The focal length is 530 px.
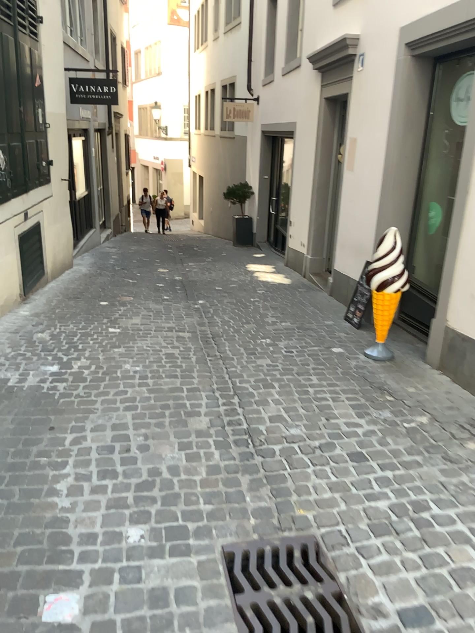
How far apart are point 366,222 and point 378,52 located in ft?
4.87

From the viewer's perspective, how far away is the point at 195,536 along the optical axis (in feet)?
6.57

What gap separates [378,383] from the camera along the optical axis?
11.1ft

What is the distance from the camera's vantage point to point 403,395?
3.20 meters

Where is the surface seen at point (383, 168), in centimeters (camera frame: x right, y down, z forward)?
(123, -124, 447)

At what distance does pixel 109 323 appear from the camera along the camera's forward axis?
464cm

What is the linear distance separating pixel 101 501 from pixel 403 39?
392cm

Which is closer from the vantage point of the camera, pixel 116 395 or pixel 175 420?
pixel 175 420

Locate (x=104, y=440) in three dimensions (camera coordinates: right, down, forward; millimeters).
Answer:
(-668, 623, 2617)

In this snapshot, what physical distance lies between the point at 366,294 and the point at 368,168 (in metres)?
1.18

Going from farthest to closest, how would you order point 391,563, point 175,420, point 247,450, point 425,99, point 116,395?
point 425,99 > point 116,395 > point 175,420 > point 247,450 > point 391,563

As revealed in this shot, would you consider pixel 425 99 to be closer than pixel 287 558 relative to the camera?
No

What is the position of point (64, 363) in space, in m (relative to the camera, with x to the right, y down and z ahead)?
(-1.19, 0.33, 3.61)

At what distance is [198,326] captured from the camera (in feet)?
15.3

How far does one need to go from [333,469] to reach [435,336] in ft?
5.43

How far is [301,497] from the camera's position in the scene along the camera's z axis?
7.34 feet

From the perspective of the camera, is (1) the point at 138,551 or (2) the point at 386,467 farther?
(2) the point at 386,467

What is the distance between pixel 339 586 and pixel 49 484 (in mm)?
1254

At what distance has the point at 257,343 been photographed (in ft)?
13.8

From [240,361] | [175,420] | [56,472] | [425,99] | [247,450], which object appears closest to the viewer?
[56,472]

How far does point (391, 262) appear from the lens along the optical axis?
147 inches

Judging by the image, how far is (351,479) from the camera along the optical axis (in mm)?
2340

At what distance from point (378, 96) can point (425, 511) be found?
3.76 metres
